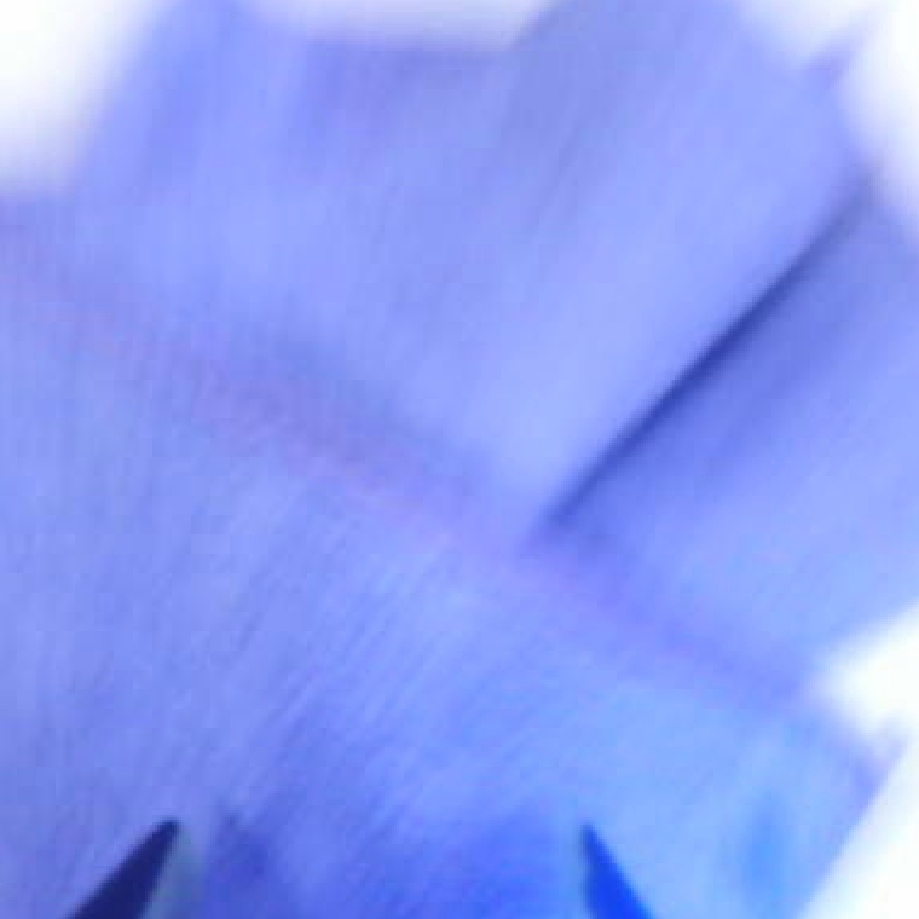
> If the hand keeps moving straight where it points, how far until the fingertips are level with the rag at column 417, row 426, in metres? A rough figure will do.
0.08
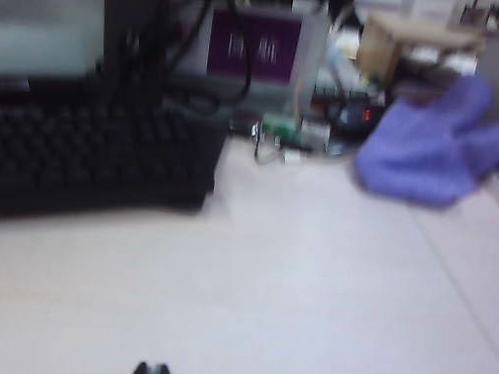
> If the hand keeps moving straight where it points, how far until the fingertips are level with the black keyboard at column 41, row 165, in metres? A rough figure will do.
0.31
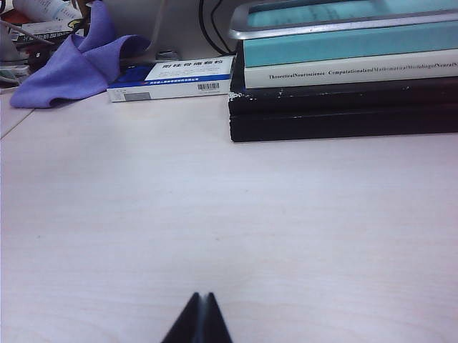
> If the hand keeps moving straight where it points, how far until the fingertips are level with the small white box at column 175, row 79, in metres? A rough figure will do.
0.42
